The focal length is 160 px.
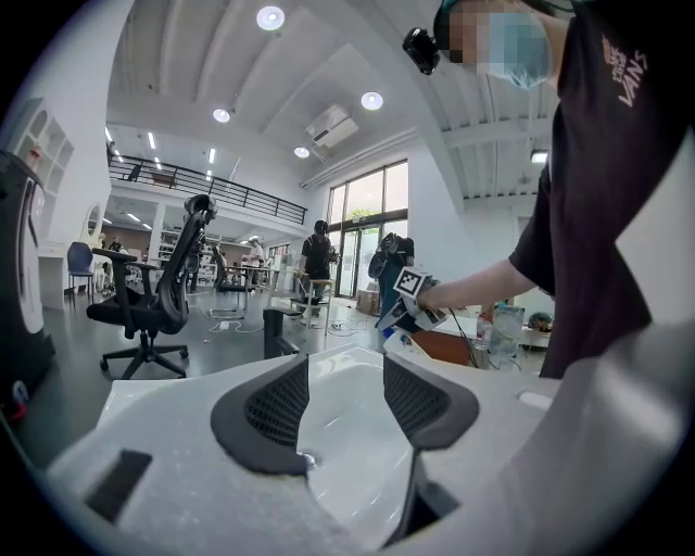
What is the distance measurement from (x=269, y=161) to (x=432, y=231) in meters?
6.325

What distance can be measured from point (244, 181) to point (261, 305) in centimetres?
481.3

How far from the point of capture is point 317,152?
5119mm

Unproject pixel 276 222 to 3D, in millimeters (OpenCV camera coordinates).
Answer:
(-2729, -2013, 5768)

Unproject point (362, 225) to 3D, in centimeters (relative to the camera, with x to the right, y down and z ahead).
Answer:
(44.4, -161.7, 517.7)

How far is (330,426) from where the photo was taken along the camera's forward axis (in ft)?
1.057

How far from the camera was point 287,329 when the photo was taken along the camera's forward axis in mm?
1978

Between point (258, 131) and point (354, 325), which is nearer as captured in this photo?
point (354, 325)

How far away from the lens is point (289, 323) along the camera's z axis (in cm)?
226.6

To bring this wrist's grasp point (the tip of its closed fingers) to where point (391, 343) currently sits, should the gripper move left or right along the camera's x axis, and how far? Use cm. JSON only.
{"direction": "right", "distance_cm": 10.2}

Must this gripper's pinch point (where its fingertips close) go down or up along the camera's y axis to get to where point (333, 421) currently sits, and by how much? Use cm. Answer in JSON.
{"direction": "down", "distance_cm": 32.3}

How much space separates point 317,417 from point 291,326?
6.529ft

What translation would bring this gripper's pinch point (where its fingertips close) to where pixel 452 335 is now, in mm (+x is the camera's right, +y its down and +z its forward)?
(653, 329, 800)

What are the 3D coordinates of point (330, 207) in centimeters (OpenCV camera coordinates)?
(-72.3, -273.9, 637.7)

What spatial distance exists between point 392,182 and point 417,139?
5.004 ft

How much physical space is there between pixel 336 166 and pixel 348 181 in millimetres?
806

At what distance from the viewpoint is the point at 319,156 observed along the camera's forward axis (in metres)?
5.293

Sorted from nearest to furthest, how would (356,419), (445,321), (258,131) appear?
(356,419) < (445,321) < (258,131)

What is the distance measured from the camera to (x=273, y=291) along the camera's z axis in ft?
6.577

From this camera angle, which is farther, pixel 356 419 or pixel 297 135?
pixel 297 135

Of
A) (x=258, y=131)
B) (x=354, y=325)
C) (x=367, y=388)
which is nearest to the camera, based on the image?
(x=367, y=388)

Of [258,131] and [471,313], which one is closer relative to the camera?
[471,313]

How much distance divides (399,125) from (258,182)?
5.192 m

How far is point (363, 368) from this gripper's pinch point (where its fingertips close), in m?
0.397

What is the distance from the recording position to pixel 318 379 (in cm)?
36.0

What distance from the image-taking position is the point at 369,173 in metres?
5.185

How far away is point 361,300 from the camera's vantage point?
3.929m
